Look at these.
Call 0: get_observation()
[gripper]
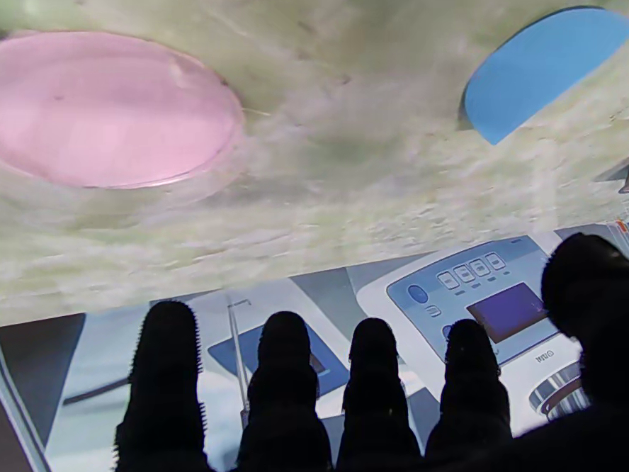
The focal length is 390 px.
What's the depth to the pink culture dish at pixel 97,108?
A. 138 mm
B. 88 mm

A. 138 mm

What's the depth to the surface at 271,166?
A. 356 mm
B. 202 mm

B. 202 mm

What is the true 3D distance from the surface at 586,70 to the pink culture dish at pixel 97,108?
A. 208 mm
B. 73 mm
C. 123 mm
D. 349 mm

A. 208 mm

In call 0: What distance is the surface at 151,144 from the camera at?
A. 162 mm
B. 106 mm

A. 162 mm

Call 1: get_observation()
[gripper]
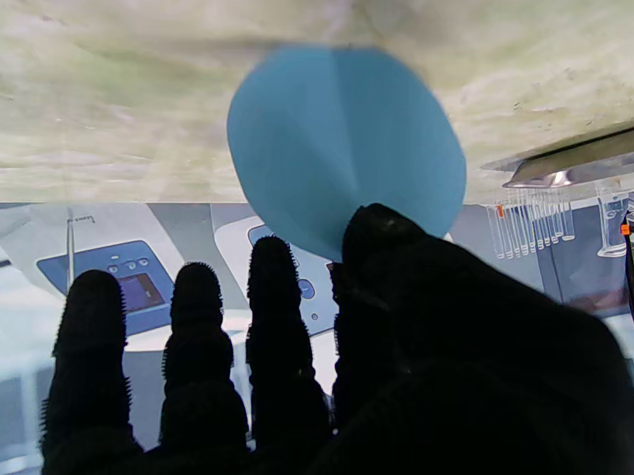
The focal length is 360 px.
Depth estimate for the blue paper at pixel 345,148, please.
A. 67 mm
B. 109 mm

B. 109 mm

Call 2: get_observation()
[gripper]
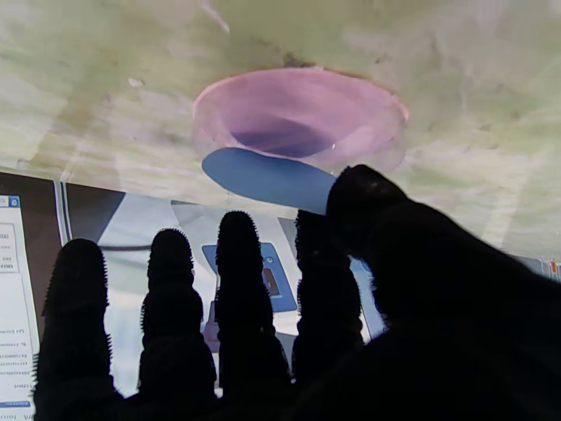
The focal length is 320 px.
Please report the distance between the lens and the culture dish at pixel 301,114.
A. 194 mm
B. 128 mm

B. 128 mm

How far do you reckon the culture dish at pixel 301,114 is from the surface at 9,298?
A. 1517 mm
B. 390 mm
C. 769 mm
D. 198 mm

B. 390 mm

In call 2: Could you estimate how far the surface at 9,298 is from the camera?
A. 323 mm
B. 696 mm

A. 323 mm

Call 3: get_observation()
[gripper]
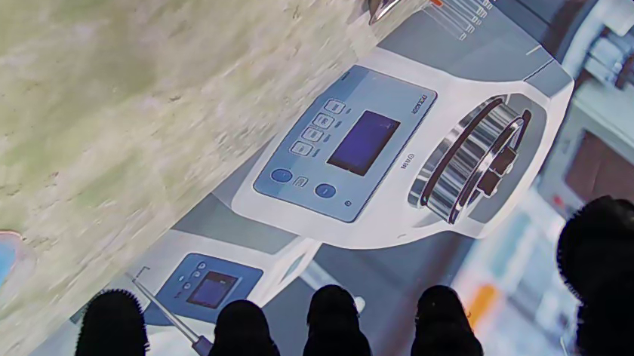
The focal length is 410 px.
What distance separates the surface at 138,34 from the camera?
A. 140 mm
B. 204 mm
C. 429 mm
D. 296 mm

B. 204 mm

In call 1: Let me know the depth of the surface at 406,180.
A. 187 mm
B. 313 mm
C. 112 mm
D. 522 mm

C. 112 mm

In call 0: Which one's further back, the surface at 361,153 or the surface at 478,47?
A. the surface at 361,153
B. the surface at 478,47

A. the surface at 361,153

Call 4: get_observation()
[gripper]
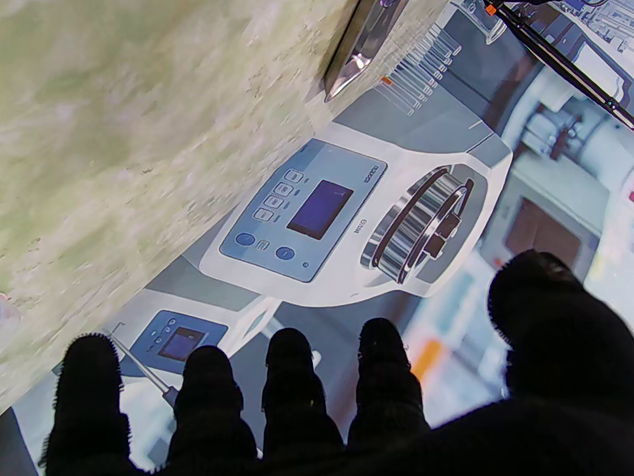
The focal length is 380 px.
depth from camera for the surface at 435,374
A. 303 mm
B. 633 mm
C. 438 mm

B. 633 mm

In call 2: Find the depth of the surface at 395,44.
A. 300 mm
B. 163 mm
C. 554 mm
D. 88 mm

D. 88 mm

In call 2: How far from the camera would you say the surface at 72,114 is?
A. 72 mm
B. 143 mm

B. 143 mm

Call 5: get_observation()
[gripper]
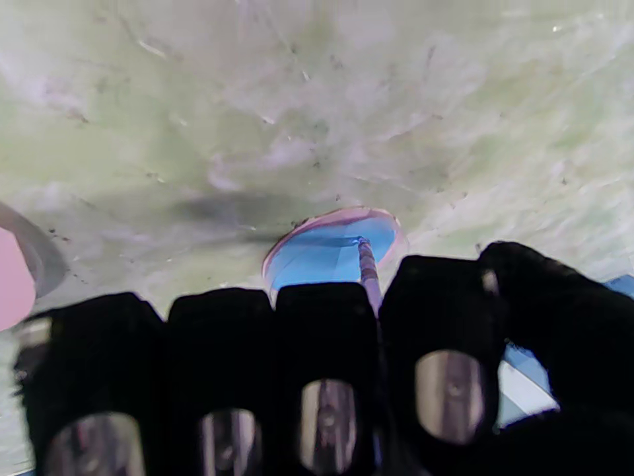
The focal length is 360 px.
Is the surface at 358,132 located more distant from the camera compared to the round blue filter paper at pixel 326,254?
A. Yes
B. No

B. No

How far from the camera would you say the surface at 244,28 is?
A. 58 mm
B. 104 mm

B. 104 mm

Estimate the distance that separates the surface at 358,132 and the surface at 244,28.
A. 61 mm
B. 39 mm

A. 61 mm

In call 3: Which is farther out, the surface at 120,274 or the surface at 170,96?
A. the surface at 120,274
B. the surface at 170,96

A. the surface at 120,274

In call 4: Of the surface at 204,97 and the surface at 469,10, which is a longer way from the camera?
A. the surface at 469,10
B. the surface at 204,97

A. the surface at 469,10

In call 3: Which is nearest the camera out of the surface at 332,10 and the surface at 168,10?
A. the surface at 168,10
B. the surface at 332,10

A. the surface at 168,10

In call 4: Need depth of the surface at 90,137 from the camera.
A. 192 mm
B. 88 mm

A. 192 mm

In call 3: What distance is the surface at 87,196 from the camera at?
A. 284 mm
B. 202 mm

A. 284 mm

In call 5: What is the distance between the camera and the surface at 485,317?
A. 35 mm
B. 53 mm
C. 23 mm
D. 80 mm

D. 80 mm

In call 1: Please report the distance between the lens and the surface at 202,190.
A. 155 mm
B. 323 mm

B. 323 mm

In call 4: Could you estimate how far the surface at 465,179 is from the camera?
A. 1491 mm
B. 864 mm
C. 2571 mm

B. 864 mm

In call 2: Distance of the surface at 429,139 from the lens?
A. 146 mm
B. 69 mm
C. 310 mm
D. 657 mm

A. 146 mm

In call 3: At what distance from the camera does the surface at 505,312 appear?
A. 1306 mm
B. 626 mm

B. 626 mm

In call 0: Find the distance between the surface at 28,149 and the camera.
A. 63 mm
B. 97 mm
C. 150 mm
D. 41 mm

C. 150 mm

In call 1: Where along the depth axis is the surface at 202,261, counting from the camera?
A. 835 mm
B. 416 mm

B. 416 mm

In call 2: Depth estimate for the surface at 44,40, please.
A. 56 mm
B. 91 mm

B. 91 mm

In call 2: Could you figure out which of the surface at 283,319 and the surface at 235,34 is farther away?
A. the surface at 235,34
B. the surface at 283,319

B. the surface at 283,319

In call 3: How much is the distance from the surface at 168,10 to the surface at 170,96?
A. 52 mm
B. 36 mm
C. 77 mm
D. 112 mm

C. 77 mm

